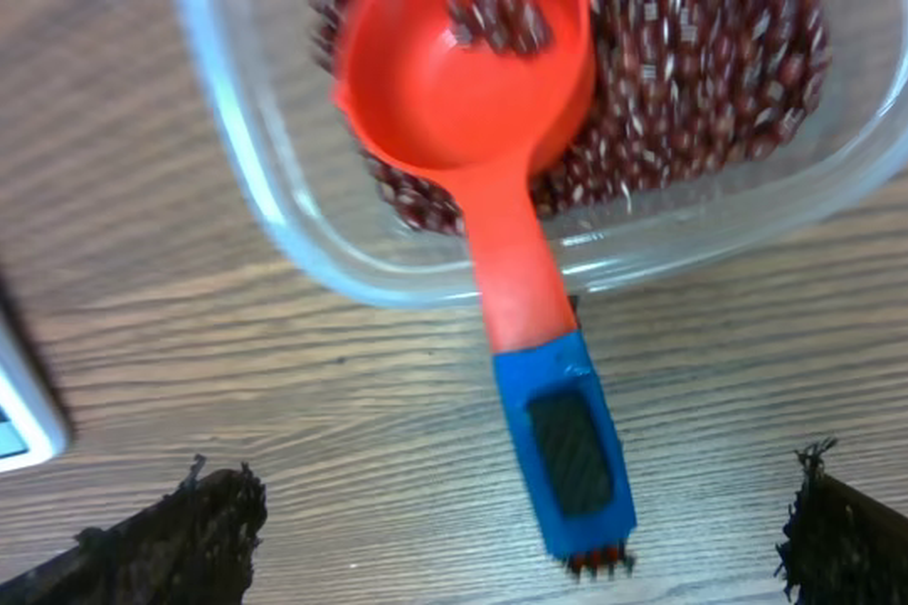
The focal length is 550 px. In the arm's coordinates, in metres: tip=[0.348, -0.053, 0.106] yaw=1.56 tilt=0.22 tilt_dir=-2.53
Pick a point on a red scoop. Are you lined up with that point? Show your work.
Red scoop: pixel (466, 115)
Going straight down, the gripper lands at: (545, 438)
Gap right in the picture ≈ -0.031 m
Gap up in the picture ≈ 0.070 m
Picture right, in the arm's axes = (cos(yaw), sin(yaw)) = (cos(1.56), sin(1.56)) = (0.011, 1.000)
Picture up, in the arm's axes = (-sin(yaw), cos(yaw)) = (-1.000, 0.011)
Move = gap right × picture right + gap up × picture up = -0.031 × (0.011, 1.000) + 0.070 × (-1.000, 0.011) = (-0.070, -0.030) m
Target = tip + move = (0.348, -0.053) + (-0.070, -0.030) = (0.278, -0.083) m
Length of the move = √((-0.070)² + (-0.030)²) = 0.076 m
Lined up (within 0.02 m)? 0.076 ≥ 0.02, so no
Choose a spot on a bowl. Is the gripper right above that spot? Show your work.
Bowl: pixel (631, 241)
Going straight down, the gripper lands at: (545, 438)
Gap right in the picture ≈ 0.017 m
Gap up in the picture ≈ 0.039 m
Picture right, in the arm's axes = (cos(yaw), sin(yaw)) = (cos(1.56), sin(1.56)) = (0.011, 1.000)
Picture up, in the arm's axes = (-sin(yaw), cos(yaw)) = (-1.000, 0.011)
Move = gap right × picture right + gap up × picture up = 0.017 × (0.011, 1.000) + 0.039 × (-1.000, 0.011) = (-0.039, 0.017) m
Target = tip + move = (0.348, -0.053) + (-0.039, 0.017) = (0.309, -0.036) m
Length of the move = √((-0.039)² + 0.017²) = 0.043 m
Lined up (within 0.02 m)? 0.043 ≥ 0.02, so no
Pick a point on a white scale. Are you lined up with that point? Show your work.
White scale: pixel (34, 434)
Going straight down, the gripper lands at: (545, 438)
Gap right in the picture ≈ -0.232 m
Gap up in the picture ≈ -0.060 m
Picture right, in the arm's axes = (cos(yaw), sin(yaw)) = (cos(1.56), sin(1.56)) = (0.011, 1.000)
Picture up, in the arm's axes = (-sin(yaw), cos(yaw)) = (-1.000, 0.011)
Move = gap right × picture right + gap up × picture up = -0.232 × (0.011, 1.000) + (-0.060) × (-1.000, 0.011) = (0.057, -0.233) m
Target = tip + move = (0.348, -0.053) + (0.057, -0.233) = (0.405, -0.286) m
Length of the move = √(0.057² + (-0.233)²) = 0.240 m
Lined up (within 0.02 m)? 0.240 ≥ 0.02, so no
